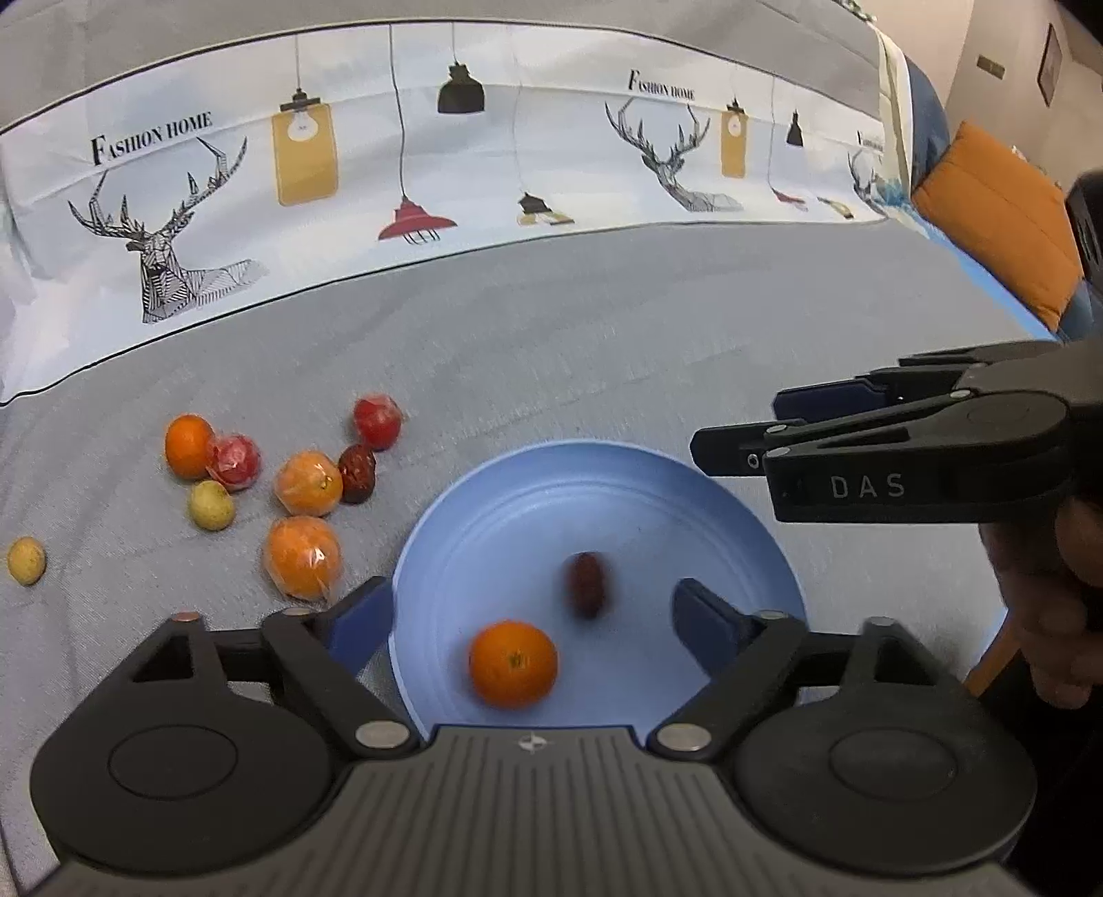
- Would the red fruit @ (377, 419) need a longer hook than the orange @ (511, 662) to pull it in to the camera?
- Yes
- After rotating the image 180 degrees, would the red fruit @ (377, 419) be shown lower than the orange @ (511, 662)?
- Yes
